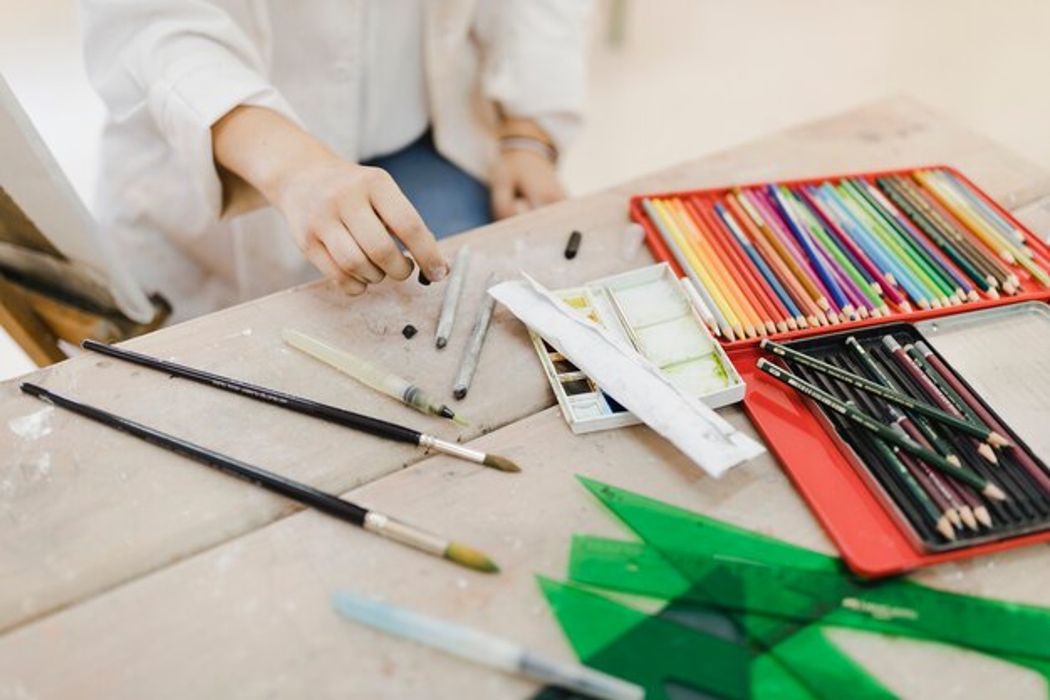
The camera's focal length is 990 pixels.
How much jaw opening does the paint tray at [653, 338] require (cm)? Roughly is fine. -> 11
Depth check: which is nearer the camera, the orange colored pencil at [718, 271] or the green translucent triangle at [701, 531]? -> green translucent triangle
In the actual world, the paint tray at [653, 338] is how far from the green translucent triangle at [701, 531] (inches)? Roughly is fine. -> 6
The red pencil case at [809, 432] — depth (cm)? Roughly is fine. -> 58
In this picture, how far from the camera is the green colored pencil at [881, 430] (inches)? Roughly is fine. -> 22
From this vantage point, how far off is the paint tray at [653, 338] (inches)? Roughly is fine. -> 25
